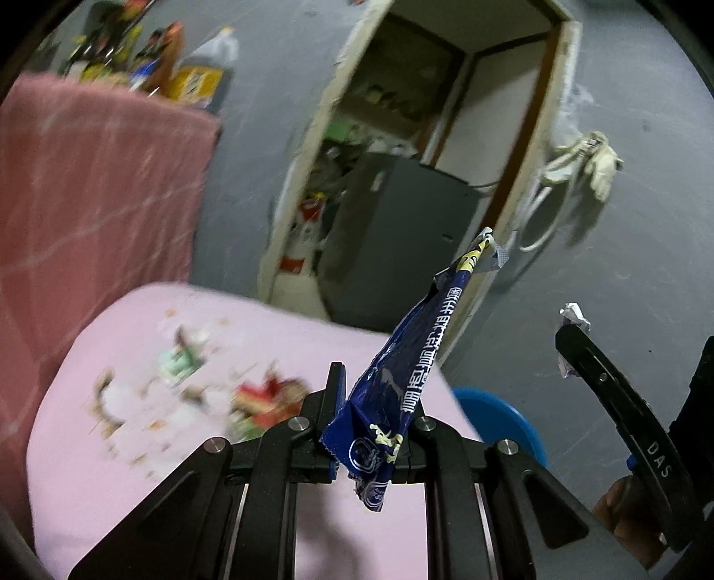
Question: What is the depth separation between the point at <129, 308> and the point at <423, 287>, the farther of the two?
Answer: 110.3cm

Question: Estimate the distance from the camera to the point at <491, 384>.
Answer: 90.9cm

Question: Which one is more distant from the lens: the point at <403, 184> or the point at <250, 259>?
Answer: The point at <403, 184>

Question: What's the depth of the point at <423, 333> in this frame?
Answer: 8.9cm

